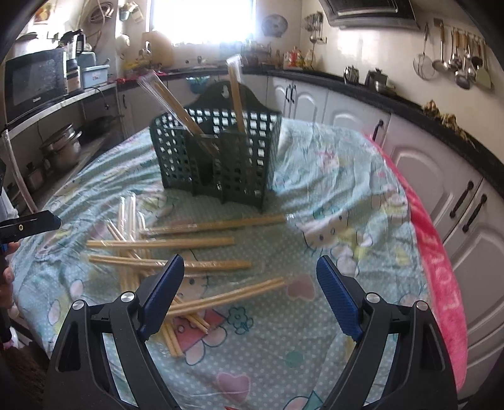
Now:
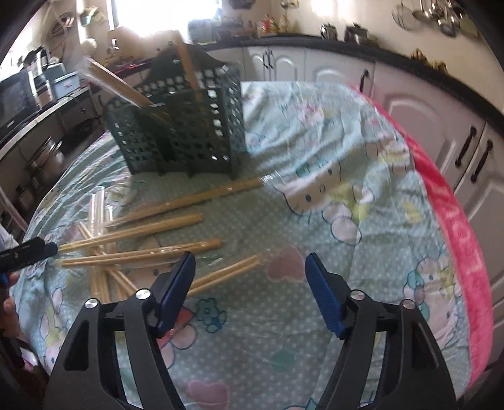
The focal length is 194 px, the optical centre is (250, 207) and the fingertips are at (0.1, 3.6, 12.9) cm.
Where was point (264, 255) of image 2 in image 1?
[284, 278]
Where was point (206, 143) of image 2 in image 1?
[245, 178]
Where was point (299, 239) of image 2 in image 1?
[312, 269]
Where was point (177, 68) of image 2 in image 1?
[225, 102]
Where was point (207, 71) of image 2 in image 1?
[253, 114]
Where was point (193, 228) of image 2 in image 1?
[226, 249]
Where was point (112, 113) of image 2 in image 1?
[159, 129]
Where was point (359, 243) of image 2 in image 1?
[356, 276]
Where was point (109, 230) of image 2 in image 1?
[143, 237]
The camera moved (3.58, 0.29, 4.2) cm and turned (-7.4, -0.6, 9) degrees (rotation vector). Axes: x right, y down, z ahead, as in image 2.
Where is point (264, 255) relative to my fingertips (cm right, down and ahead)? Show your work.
Same point in image 1: (284, 278)
Lens distortion: too large to triangulate
Depth by eye ≈ 15.4 cm
Right of the camera = (x - centre x) · depth / focal length = (264 - 250) · 15.4 / 194 = 1.1 cm
Down from the camera = (y - centre y) · depth / focal length = (255 - 207) · 15.4 / 194 = 3.8 cm
Offset = (right, down, depth) - fingertips = (1.1, 3.8, 15.4) - (0.1, 3.6, 12.9) = (1.0, 0.2, 2.5) cm
Would the fingertips close on that exact spot? no
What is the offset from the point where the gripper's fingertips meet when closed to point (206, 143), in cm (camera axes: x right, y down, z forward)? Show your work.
Same point in image 1: (245, 178)
Lens distortion: too large to triangulate
Depth by eye ≈ 19.8 cm
Right of the camera ≈ -4.7 cm
Down from the camera ≈ -6.9 cm
Offset = (right, down, depth) - fingertips = (-4.7, -6.9, 19.8) - (0.1, 3.6, 12.9) = (-4.8, -10.5, 6.9) cm
Would the fingertips close on that exact spot? no
